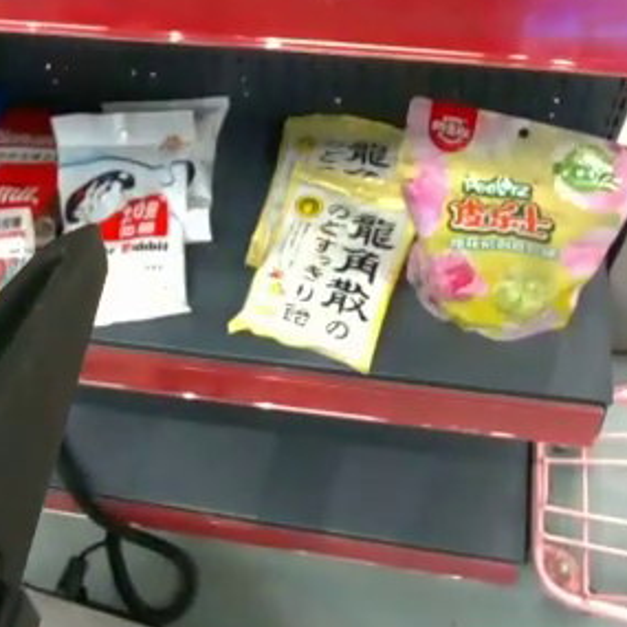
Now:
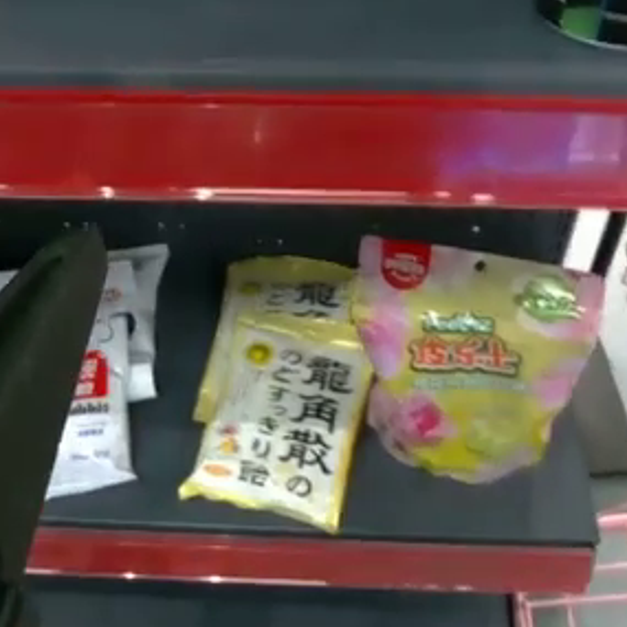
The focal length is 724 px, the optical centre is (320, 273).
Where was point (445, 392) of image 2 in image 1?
[479, 253]
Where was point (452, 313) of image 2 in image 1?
[491, 177]
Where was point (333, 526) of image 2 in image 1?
[365, 368]
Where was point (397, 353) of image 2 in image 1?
[436, 212]
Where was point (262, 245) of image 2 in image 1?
[321, 102]
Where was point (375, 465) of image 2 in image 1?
[409, 315]
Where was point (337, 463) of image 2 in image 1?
[374, 311]
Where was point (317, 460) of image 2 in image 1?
[356, 308]
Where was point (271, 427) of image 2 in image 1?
[315, 275]
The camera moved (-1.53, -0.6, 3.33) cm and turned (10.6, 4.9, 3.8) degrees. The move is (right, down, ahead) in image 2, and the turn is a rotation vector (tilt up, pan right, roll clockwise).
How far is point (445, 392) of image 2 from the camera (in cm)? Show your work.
Match in image 1: (479, 253)
Lens distortion: small
Corrected for the turn = (479, 253) rotated by (-10.6, -4.9, -3.8) degrees = (419, 379)
Shift in x = 419 − 445 = -26 px
Pixels from centre = 419 − 320 = 99 px
Depth = (focal length × move right − pixels from centre × move ahead) ÷ shift = (724 × (-1.53) − 99 × 3.33) ÷ (-26) = (-1107.72 − 329.67) ÷ (-26) = -1437.39 ÷ (-26) = 55.3 cm
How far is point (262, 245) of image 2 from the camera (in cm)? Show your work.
Match in image 1: (321, 102)
Lens distortion: small
Corrected for the turn = (321, 102) rotated by (-10.6, -4.9, -3.8) degrees = (253, 241)
Shift in x = 253 − 262 = -9 px, too small to triangulate
Estimated depth ≈ 76.5 cm
